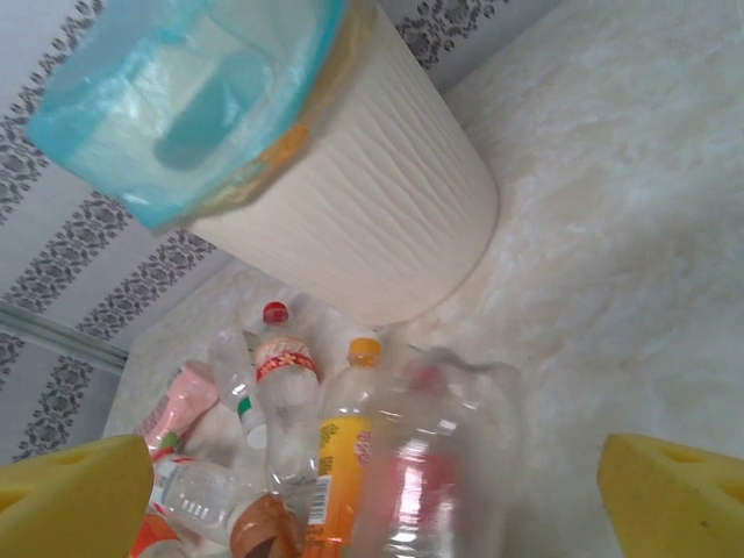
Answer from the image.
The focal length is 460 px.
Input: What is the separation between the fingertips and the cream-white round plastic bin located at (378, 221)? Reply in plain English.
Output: About 27.2 centimetres from the cream-white round plastic bin.
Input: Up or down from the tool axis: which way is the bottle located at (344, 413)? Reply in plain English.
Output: The gripper should go down.
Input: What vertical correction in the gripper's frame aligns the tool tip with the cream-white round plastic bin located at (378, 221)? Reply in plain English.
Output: Move 3.8 centimetres down.
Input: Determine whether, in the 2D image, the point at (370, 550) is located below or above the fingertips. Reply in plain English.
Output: In the 2D image, the point at (370, 550) is below the fingertips.
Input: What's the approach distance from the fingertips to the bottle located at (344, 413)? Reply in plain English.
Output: 21.4 centimetres along the approach axis.
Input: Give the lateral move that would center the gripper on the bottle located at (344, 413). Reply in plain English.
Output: For the bottle located at (344, 413): 2.2 centimetres left.
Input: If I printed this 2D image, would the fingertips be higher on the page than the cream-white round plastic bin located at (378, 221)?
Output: No.
